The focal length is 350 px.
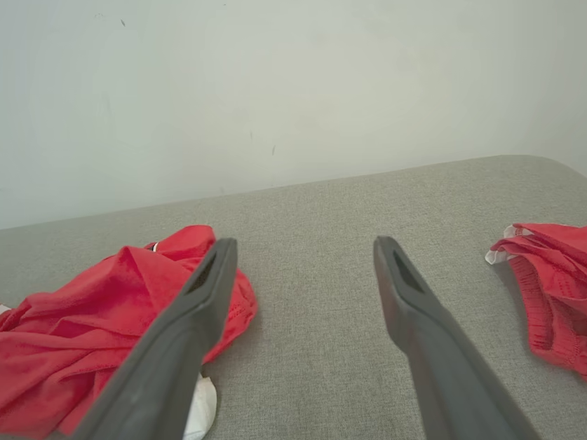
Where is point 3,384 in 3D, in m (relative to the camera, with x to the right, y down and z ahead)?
(-0.186, 0.106, 0.228)

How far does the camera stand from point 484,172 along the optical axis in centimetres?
45.0

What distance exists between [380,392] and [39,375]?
0.223m

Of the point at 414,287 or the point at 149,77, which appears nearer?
the point at 414,287

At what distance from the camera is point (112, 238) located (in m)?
0.453

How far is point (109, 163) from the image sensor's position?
0.665m

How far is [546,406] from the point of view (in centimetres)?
21.1

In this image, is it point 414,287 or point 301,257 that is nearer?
point 414,287

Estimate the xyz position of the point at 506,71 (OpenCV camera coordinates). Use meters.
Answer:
(0.357, -0.249, 0.542)

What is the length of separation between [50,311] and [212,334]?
26.2cm

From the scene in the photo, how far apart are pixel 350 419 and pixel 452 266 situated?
16.4 cm

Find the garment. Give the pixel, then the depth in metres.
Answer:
(50, 351), 0.239 metres

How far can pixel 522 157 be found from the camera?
49.3cm

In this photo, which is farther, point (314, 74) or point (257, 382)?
point (314, 74)

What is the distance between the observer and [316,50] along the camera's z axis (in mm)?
541

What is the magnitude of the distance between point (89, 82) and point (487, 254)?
2.112 ft

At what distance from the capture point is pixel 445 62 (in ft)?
1.770

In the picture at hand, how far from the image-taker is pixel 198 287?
0.090 meters
